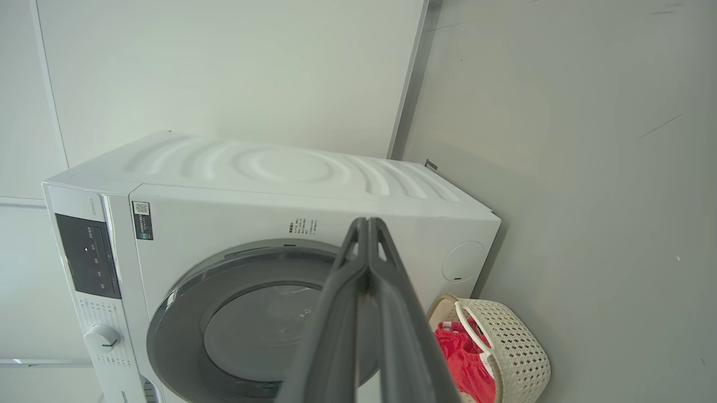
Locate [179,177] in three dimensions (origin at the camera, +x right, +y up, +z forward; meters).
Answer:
(-0.293, 0.076, 0.450)

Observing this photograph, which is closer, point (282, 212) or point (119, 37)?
point (282, 212)

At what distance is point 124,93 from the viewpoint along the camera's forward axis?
780 mm

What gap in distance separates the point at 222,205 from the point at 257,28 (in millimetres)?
642

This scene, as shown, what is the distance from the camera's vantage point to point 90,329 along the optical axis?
45.4cm

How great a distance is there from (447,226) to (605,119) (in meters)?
0.275

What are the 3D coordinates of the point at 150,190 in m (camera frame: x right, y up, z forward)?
(-0.301, 0.049, 0.395)

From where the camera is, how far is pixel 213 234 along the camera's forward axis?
429 millimetres

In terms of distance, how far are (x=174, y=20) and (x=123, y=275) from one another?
71.7 cm

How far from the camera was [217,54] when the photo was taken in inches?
30.71

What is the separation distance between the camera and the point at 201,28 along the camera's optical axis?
743 millimetres

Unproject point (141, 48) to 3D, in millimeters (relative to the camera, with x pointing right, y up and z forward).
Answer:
(-600, 487, 737)

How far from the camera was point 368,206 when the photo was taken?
0.478m

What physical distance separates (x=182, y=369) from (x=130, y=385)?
146 mm

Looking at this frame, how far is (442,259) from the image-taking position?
1.711ft

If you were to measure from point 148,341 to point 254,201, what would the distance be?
0.289 meters

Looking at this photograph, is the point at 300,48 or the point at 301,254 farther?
the point at 300,48

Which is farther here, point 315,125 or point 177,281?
point 315,125

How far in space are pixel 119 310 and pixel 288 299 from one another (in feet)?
0.899

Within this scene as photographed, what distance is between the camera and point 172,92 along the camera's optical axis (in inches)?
31.64

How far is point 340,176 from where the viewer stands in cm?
61.1
